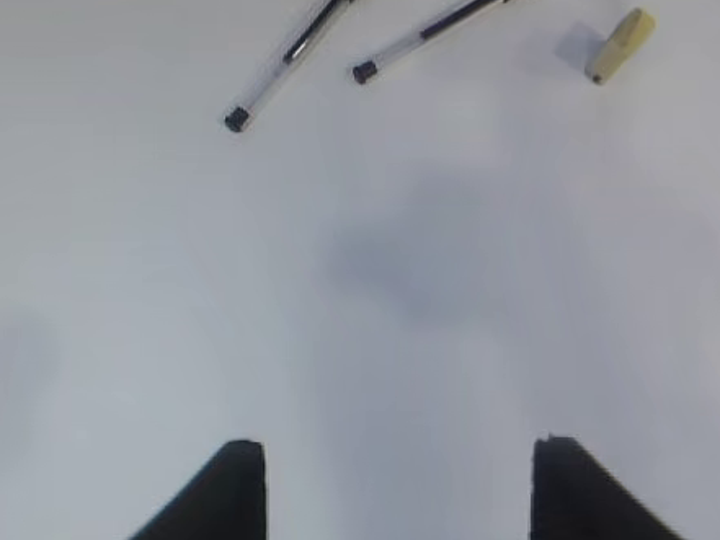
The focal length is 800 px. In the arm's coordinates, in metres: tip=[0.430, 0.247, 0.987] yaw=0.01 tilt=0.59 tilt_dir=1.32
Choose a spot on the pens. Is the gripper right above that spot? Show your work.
Pens: pixel (328, 17)
Spot straight below the gripper: (304, 465)
Gap right in the image ≈ 0.005 m
Gap up in the image ≈ 0.200 m
Image right, in the arm's axes = (cos(yaw), sin(yaw)) = (cos(0.01), sin(0.01)) = (1.000, 0.010)
Image up, in the arm's axes = (-sin(yaw), cos(yaw)) = (-0.010, 1.000)
Move = gap right × image right + gap up × image up = 0.005 × (1.000, 0.010) + 0.200 × (-0.010, 1.000) = (0.003, 0.200) m
Goal = tip + move = (0.430, 0.247) + (0.003, 0.200) = (0.433, 0.447) m
Distance to move = √(0.003² + 0.200²) = 0.200 m
Lined up (within 0.02 m)? 0.200 ≥ 0.02, so no
